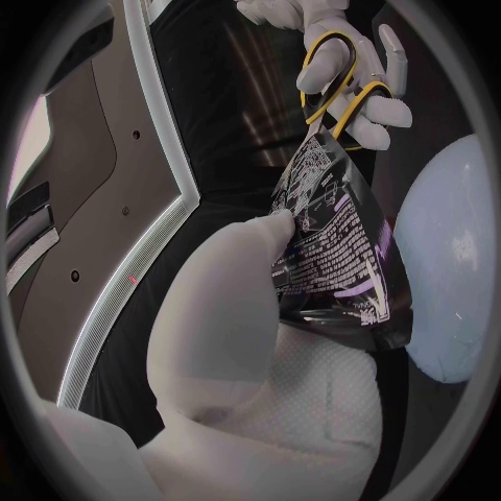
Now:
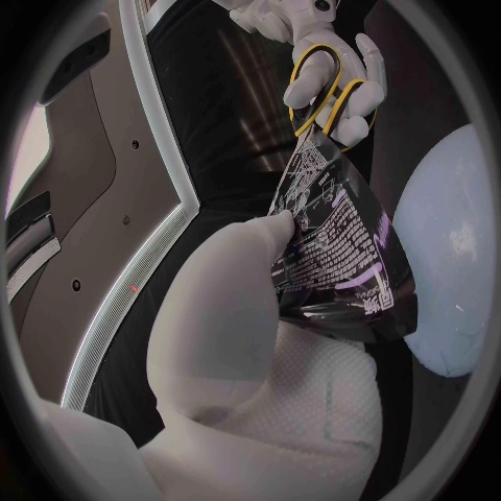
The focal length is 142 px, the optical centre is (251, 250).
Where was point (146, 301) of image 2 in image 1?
[145, 292]
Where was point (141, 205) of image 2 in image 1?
[141, 196]
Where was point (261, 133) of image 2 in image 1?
[264, 127]
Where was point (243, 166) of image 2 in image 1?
[245, 160]
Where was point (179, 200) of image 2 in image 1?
[179, 192]
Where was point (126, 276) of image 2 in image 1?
[125, 267]
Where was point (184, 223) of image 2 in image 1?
[184, 215]
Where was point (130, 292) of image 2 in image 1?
[129, 283]
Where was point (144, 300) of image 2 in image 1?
[143, 291]
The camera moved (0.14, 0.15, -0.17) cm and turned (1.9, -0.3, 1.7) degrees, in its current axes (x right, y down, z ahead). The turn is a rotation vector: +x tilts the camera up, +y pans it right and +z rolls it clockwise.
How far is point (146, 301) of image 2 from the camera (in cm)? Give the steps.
In image 1: (145, 292)
Lens distortion: too large to triangulate
Depth ≈ 94.8 cm
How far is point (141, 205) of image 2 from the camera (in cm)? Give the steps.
In image 1: (141, 196)
Lens distortion: too large to triangulate
Depth ≈ 101.1 cm
